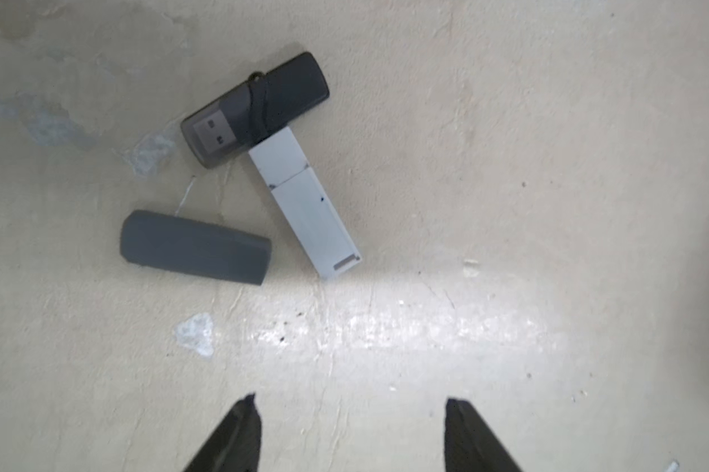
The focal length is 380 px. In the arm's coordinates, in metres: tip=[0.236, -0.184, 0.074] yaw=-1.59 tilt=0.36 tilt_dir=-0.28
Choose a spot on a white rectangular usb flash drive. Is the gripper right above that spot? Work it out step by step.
White rectangular usb flash drive: at (280, 161)
Spot straight below the gripper: (345, 316)
Error right in the picture ≈ -0.024 m
Error up in the picture ≈ 0.061 m
Picture right, in the arm's axes = (cos(yaw), sin(yaw)) = (cos(-1.59), sin(-1.59)) = (-0.019, -1.000)
Picture up, in the arm's axes = (-sin(yaw), cos(yaw)) = (1.000, -0.019)
Move = error right × picture right + error up × picture up = -0.024 × (-0.019, -1.000) + 0.061 × (1.000, -0.019) = (0.061, 0.023) m
New position = tip + move = (0.236, -0.184) + (0.061, 0.023) = (0.297, -0.161) m
Length of the move = √(0.061² + 0.023²) = 0.065 m
Lined up (within 0.02 m)? 0.065 ≥ 0.02, so no
